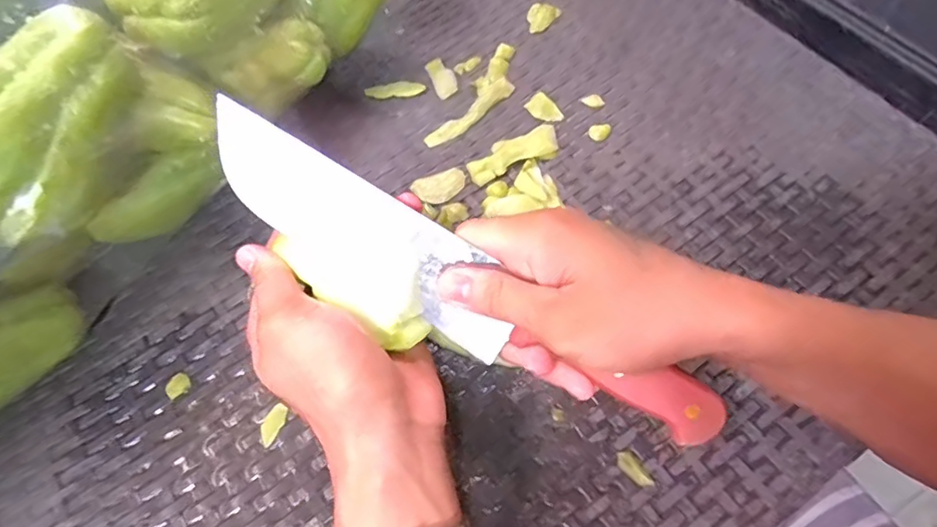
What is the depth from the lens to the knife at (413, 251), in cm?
27.8
